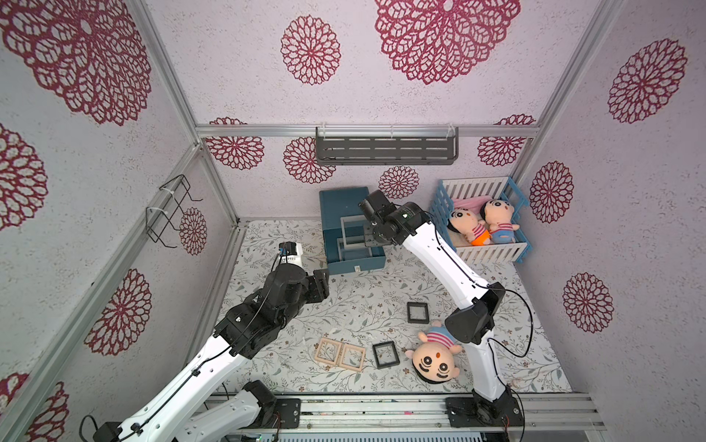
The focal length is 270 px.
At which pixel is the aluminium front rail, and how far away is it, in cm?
(321, 414), 76.6 cm
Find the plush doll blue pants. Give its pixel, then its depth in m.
(498, 213), 1.039 m
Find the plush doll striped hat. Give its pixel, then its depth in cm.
(432, 359), 76.4 cm
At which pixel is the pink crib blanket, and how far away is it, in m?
(477, 203), 1.140 m
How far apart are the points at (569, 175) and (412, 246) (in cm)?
66.6
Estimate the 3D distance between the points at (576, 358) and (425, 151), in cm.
80.8
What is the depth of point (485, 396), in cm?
64.5
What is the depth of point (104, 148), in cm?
62.0
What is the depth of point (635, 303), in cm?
66.0
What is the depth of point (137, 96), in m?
0.715
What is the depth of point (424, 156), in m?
0.959
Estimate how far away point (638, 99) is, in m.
0.648
